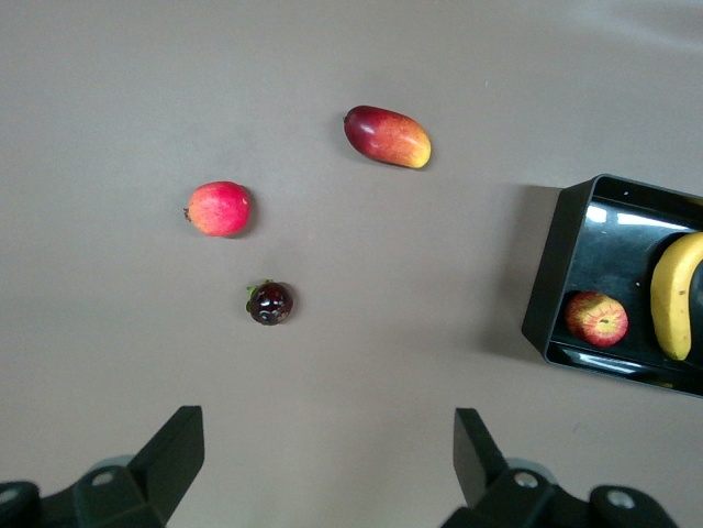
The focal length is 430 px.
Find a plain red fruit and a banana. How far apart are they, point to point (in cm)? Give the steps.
Plain red fruit: pixel (218, 206), depth ≈ 54.2 cm
Banana: pixel (674, 270), depth ≈ 57.4 cm
Gap across the image ≈ 61.6 cm
Depth gap = 57.4 - 54.2 = 3.2 cm
Distance = sqrt(gap across the image^2 + depth gap^2) = sqrt(61.6^2 + 3.2^2) = 61.7 cm
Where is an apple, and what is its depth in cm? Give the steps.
Pixel: (597, 318)
Edge pixels: (585, 341), (608, 296)
Span in pixels = sqrt((608 - 585)^2 + (341 - 296)^2) = 51 px
Actual span ≈ 6.7 cm
Depth = focal length * actual span / span in pixels = 430 * 6.7 / 51 = 56.5 cm
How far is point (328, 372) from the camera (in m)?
0.643
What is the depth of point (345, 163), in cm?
60.4
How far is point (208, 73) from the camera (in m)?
0.589
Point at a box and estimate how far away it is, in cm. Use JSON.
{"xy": [613, 226], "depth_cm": 61.1}
